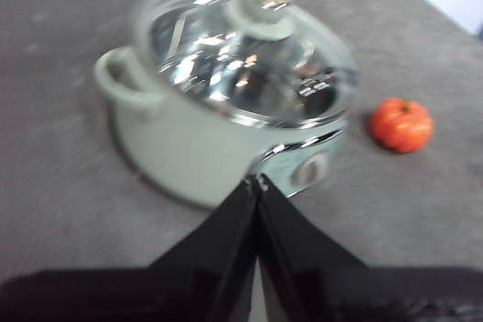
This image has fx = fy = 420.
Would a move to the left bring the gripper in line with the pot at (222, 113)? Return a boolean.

true

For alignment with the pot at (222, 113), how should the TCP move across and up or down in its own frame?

2.7 centimeters to the left / 5.4 centimeters down

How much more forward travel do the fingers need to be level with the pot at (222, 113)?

19.8 centimeters

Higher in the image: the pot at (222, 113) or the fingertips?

the pot at (222, 113)

